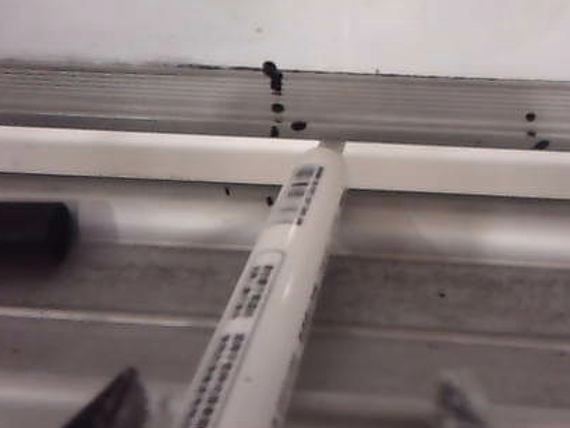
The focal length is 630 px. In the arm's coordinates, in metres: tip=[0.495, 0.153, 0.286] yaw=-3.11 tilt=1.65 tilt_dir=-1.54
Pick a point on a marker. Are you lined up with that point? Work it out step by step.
Marker: pixel (264, 324)
Spot straight below the gripper: (286, 386)
Offset right in the image ≈ -0.004 m
Offset up in the image ≈ 0.009 m
Image right, in the arm's axes = (cos(yaw), sin(yaw)) = (cos(-3.11), sin(-3.11)) = (-1.000, -0.032)
Image up, in the arm's axes = (-sin(yaw), cos(yaw)) = (0.032, -1.000)
Move = offset right · image right + offset up · image up = -0.004 · (-1.000, -0.032) + 0.009 · (0.032, -1.000) = (0.004, -0.009) m
New position = tip + move = (0.495, 0.153) + (0.004, -0.009) = (0.499, 0.144) m
Distance to move = √(0.004² + (-0.009)²) = 0.010 m
Lined up (within 0.02 m)? 0.010 < 0.02, so yes
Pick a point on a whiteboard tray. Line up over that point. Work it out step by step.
Whiteboard tray: pixel (560, 282)
Spot straight below the gripper: (286, 386)
Offset right in the image ≈ 0.057 m
Offset up in the image ≈ 0.047 m
Image right, in the arm's axes = (cos(yaw), sin(yaw)) = (cos(-3.11), sin(-3.11)) = (-1.000, -0.032)
Image up, in the arm's axes = (-sin(yaw), cos(yaw)) = (0.032, -1.000)
Move = offset right · image right + offset up · image up = 0.057 · (-1.000, -0.032) + 0.047 · (0.032, -1.000) = (-0.055, -0.049) m
New position = tip + move = (0.495, 0.153) + (-0.055, -0.049) = (0.440, 0.104) m
Distance to move = √((-0.055)² + (-0.049)²) = 0.074 m
Lined up already (within 0.02 m)? 0.074 ≥ 0.02, so no
